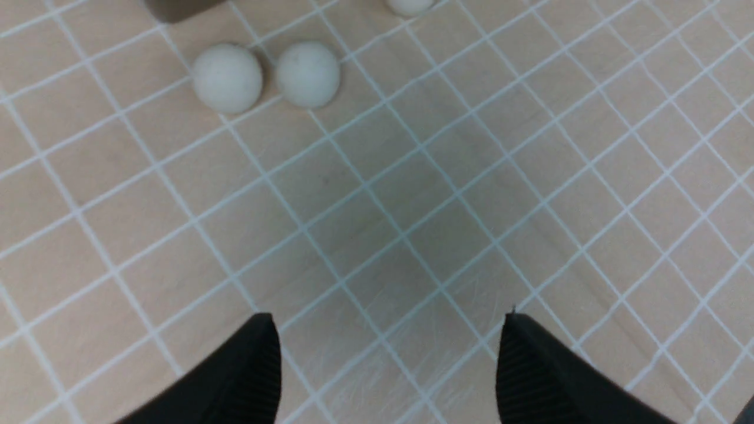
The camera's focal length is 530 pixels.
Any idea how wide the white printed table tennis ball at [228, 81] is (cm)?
Around 3.9 centimetres.

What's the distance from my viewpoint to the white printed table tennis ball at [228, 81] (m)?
Around 0.303 metres.

